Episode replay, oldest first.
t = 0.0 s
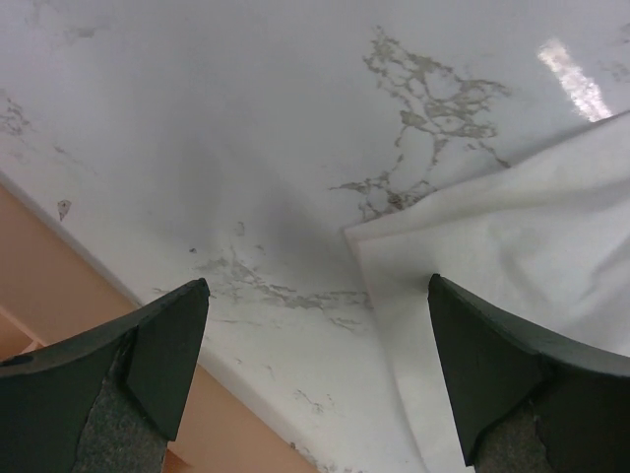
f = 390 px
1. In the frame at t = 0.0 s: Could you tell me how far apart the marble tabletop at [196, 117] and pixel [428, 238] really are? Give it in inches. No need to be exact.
About 4in.
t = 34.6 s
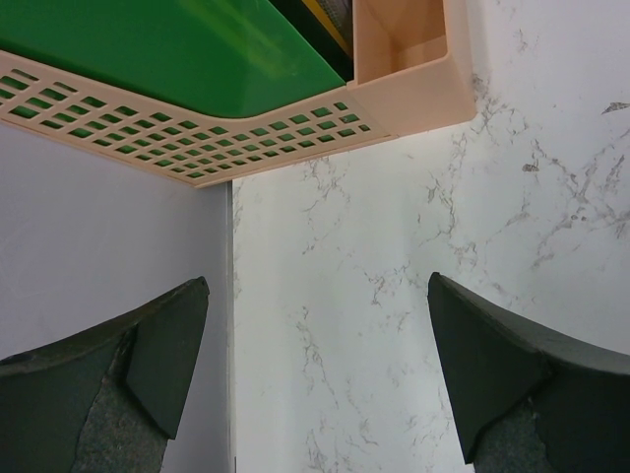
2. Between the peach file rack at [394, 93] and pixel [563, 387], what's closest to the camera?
Pixel [563, 387].
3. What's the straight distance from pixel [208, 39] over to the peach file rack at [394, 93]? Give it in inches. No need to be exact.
About 5in.
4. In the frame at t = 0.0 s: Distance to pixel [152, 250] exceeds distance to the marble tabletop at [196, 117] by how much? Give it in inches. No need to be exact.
About 1in.
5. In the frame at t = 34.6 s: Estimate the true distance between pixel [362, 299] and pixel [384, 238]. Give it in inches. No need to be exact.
About 2in.
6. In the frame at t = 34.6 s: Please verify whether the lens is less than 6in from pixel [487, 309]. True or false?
True.
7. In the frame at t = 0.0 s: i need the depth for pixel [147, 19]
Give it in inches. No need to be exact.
About 5in.
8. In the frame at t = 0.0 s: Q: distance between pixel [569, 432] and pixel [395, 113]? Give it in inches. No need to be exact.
About 4in.
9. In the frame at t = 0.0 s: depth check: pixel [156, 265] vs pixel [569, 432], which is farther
Pixel [156, 265].
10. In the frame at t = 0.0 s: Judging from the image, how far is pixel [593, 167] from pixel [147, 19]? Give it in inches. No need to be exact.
About 6in.
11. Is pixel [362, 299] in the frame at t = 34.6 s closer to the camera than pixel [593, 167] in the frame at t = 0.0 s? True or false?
False.
